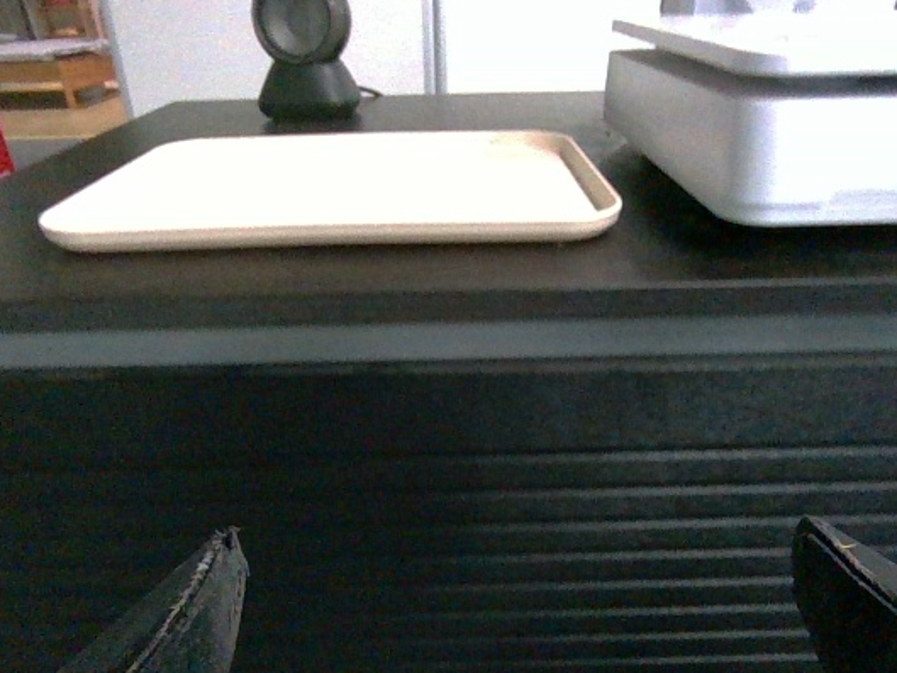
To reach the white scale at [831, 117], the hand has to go right.
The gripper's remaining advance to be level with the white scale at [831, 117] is 223 mm.
